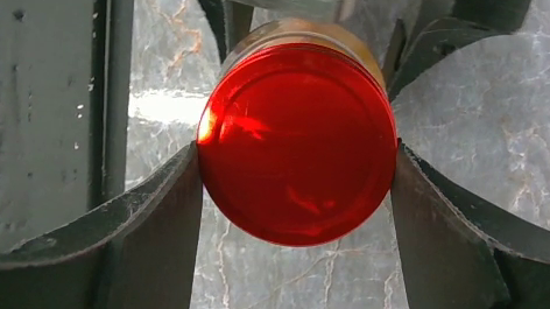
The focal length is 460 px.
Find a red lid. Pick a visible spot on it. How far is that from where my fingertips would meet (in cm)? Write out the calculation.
Where the fingertips would meet: at (299, 162), depth ≈ 14.9 cm
Red lid: at (296, 138), depth ≈ 13.9 cm
Ahead = object depth - fingertip depth = 13.9 - 14.9 = -1.0 cm
Right of the fingertips ≈ -0.1 cm
Down from the fingertips ≈ -0.9 cm
Distance = √(ahead² + right² + down²) = √((-1.0)² + (-0.1)² + (-0.9)²) = 1.3 cm
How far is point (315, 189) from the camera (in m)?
0.141
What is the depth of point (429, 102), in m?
0.282
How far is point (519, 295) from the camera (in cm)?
6.4
